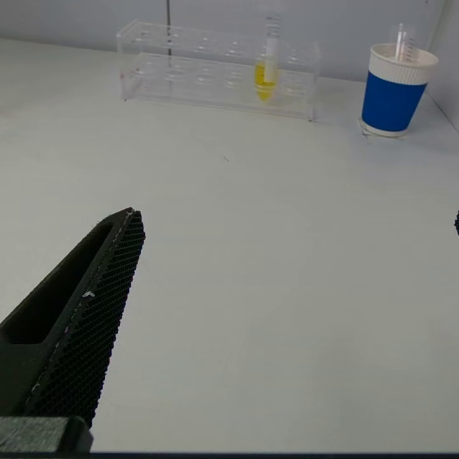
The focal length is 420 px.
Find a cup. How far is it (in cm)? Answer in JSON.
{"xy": [396, 78], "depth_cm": 45.7}
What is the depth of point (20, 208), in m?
0.326
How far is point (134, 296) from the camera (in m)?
0.272
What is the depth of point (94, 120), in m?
0.454
